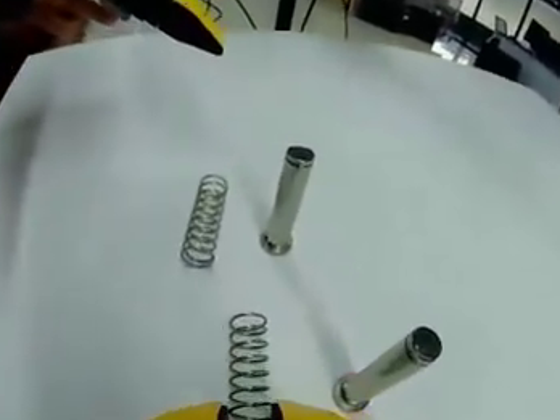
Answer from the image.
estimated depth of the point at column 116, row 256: 5.9 inches.
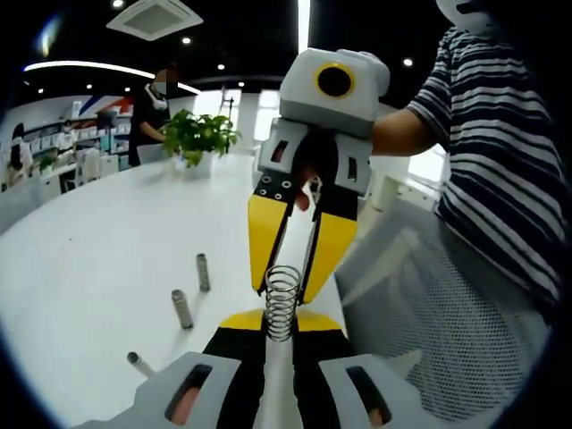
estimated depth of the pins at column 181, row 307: 6.3 inches.
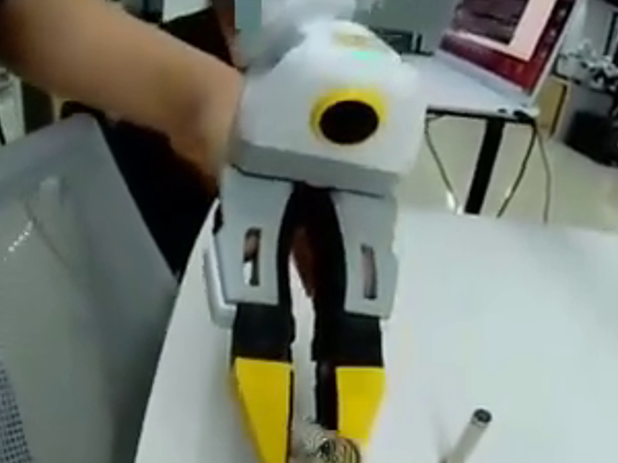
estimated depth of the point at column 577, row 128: 154.4 inches.
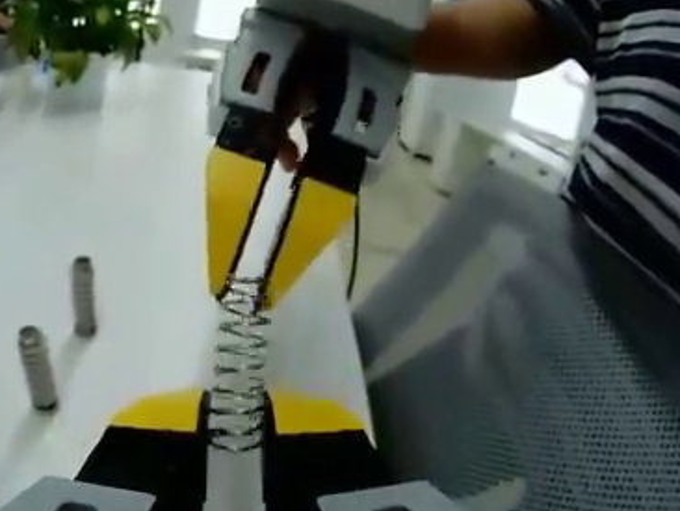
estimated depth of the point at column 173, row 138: 24.8 inches.
